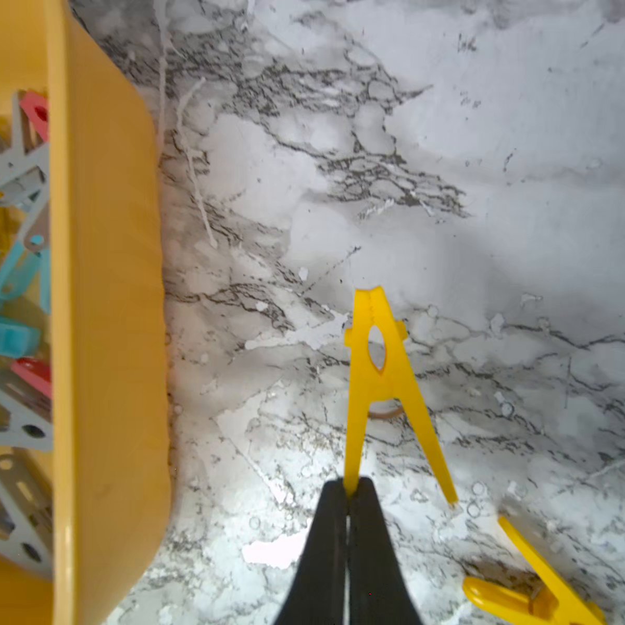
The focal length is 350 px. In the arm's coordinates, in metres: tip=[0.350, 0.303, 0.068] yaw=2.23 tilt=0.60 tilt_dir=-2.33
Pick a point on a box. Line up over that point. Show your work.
Box: pixel (108, 324)
Spot straight below the gripper: (362, 448)
Gap right in the picture ≈ -0.079 m
Gap up in the picture ≈ 0.046 m
Picture right, in the arm's axes = (cos(yaw), sin(yaw)) = (cos(2.23), sin(2.23)) = (-0.612, 0.790)
Picture up, in the arm's axes = (-sin(yaw), cos(yaw)) = (-0.790, -0.612)
Move = gap right · picture right + gap up · picture up = -0.079 · (-0.612, 0.790) + 0.046 · (-0.790, -0.612) = (0.012, -0.091) m
Goal = tip + move = (0.350, 0.303) + (0.012, -0.091) = (0.362, 0.212) m
Length of the move = √(0.012² + (-0.091)²) = 0.092 m
Already lined up (within 0.02 m)? 0.092 ≥ 0.02, so no
